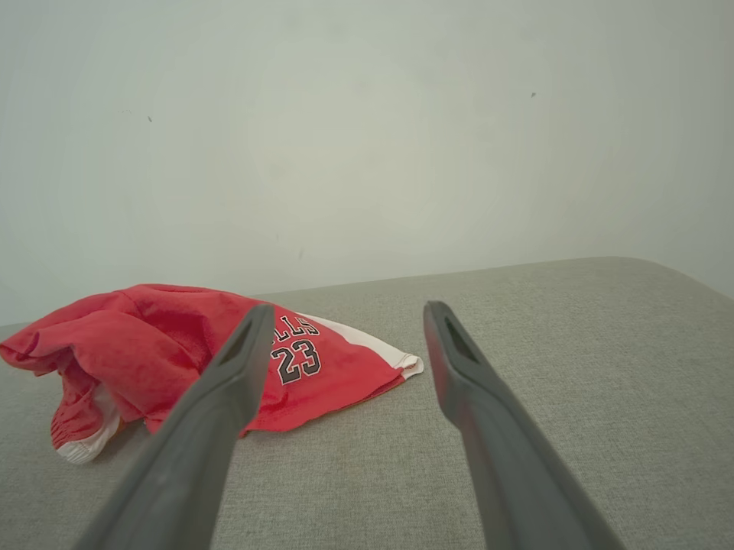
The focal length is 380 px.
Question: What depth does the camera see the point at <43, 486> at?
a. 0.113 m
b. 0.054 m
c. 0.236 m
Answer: c

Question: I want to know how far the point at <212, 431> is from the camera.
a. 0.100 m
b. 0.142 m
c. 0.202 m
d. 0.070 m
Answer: d

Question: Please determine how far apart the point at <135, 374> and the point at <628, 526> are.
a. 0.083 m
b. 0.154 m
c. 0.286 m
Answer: c

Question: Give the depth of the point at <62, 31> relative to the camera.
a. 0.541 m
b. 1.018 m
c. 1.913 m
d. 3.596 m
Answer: a

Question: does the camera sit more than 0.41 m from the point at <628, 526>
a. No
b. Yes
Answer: a

